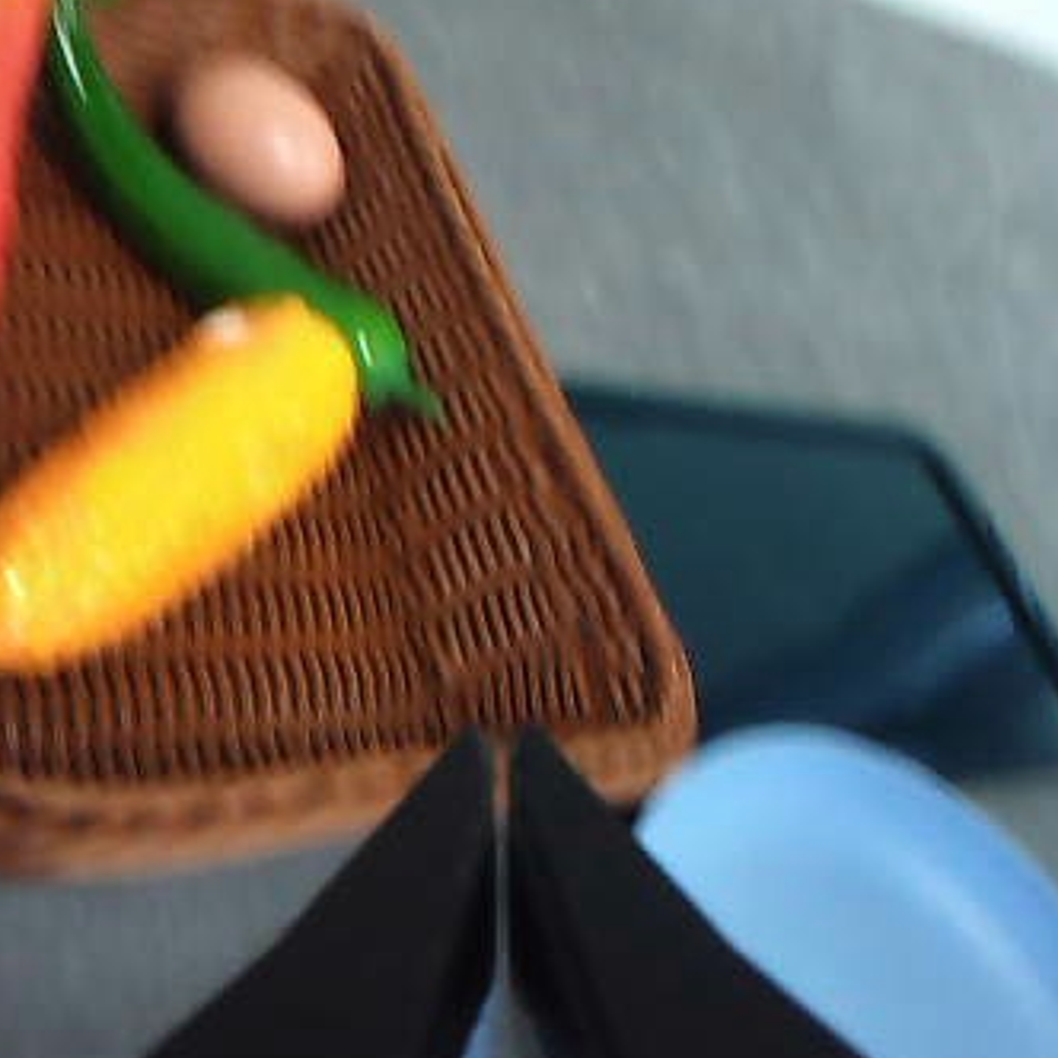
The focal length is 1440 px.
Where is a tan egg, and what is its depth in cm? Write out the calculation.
Location: (259, 141)
Endpoints: (194, 71), (333, 211)
Size in the image = √((333 - 194)² + (211 - 71)²) = 197 px
True size ≈ 6.0 cm
Depth = focal length · true size / size in the image = 1440 · 6.0 / 197 = 43.9 cm
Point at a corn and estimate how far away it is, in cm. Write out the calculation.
Location: (151, 479)
Endpoints: (87, 418), (218, 579)
Size in the image = √((218 - 87)² + (579 - 418)²) = 208 px
True size ≈ 4.7 cm
Depth = focal length · true size / size in the image = 1440 · 4.7 / 208 = 32.5 cm
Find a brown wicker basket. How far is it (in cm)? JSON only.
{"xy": [511, 607], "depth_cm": 38.7}
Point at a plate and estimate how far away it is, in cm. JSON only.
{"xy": [909, 925], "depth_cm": 43.5}
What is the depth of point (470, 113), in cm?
61.6
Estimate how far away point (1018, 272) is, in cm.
83.4
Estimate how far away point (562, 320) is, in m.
0.55
